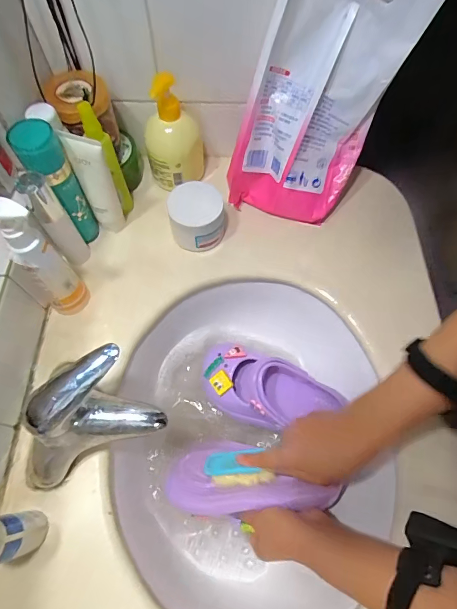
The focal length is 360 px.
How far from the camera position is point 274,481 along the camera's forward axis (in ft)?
1.504

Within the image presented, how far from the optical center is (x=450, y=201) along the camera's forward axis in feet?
3.759

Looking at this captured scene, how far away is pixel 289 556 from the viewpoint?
419 millimetres

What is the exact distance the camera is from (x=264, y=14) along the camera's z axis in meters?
0.420

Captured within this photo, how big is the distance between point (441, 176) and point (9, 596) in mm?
1296

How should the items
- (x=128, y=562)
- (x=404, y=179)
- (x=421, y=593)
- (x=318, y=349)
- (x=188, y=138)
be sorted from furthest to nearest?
(x=404, y=179)
(x=318, y=349)
(x=188, y=138)
(x=128, y=562)
(x=421, y=593)

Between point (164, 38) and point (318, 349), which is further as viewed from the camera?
point (318, 349)

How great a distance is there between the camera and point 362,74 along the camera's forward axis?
1.423ft

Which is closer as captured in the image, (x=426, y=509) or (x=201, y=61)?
(x=426, y=509)

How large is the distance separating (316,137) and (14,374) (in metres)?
0.498

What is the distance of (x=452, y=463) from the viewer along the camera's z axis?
411 mm

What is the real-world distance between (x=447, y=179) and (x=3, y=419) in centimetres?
124.0

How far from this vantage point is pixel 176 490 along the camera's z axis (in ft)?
1.556

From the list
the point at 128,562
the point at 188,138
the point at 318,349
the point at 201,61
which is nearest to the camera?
the point at 128,562

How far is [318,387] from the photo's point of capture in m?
0.513

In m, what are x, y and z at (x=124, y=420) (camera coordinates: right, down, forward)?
(-0.109, 0.121, 0.378)

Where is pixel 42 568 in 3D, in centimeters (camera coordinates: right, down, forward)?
(-18.7, 26.5, 36.3)

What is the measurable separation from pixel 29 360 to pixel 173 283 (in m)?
0.211

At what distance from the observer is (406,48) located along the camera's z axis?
400 millimetres

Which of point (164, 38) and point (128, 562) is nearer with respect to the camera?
point (128, 562)

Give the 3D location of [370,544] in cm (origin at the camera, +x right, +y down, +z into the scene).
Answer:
(13.8, 23.3, 35.0)

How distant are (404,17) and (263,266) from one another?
1.051ft

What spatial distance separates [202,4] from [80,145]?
8.39 inches
